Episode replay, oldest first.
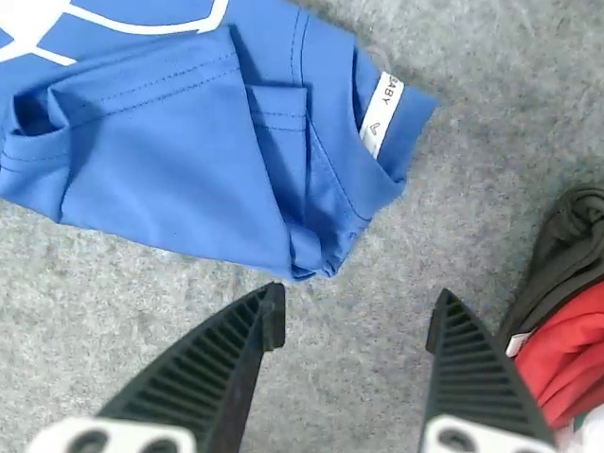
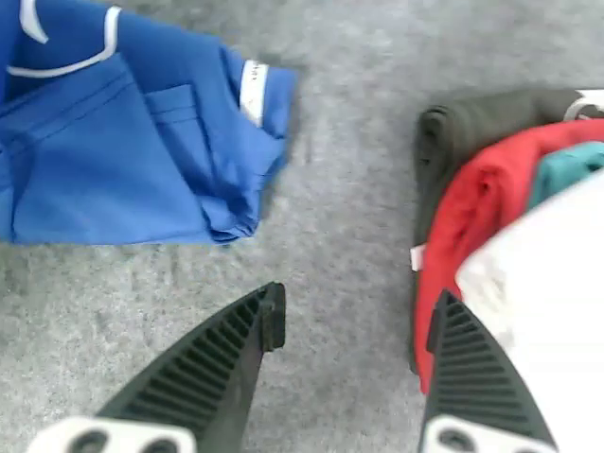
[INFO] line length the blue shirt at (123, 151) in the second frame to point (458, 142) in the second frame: 170 mm
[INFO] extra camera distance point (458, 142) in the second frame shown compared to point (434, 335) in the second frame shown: 96 mm
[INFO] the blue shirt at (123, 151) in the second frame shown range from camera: 222 mm
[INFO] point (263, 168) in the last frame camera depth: 227 mm
